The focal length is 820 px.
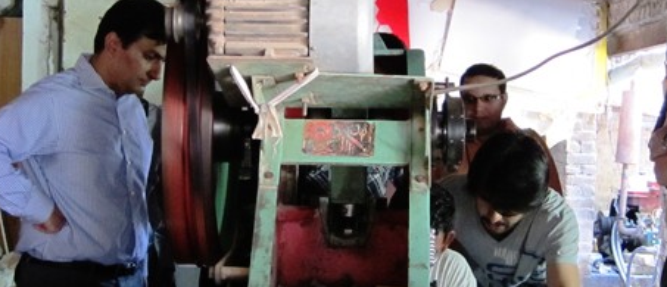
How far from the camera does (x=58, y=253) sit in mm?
2203

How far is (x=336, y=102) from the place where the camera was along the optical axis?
1479 mm

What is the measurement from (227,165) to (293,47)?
405 millimetres

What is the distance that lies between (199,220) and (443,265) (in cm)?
76

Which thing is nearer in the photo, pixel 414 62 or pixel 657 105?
pixel 414 62

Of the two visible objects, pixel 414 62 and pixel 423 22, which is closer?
pixel 414 62

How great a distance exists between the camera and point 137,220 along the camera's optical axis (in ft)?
7.74

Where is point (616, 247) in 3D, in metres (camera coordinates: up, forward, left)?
(-0.90, 6.92, -2.43)

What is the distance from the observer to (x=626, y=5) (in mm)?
5136

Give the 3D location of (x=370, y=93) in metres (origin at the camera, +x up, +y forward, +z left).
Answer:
(0.09, 1.44, -0.06)

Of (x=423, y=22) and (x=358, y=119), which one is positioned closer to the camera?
(x=358, y=119)

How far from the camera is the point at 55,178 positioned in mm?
2200

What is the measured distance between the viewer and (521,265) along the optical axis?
2.32 m

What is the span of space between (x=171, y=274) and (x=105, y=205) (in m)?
0.60

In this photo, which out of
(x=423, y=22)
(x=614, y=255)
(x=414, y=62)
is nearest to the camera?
(x=414, y=62)

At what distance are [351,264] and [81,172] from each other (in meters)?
0.96

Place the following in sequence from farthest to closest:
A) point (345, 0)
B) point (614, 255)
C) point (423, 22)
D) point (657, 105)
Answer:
point (657, 105), point (614, 255), point (423, 22), point (345, 0)

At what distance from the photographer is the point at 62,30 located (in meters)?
3.77

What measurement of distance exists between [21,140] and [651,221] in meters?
6.64

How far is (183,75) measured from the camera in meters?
1.50

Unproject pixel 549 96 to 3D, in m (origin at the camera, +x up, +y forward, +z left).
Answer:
(0.30, 5.12, -1.37)

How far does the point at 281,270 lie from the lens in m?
1.53

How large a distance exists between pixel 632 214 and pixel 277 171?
289 inches
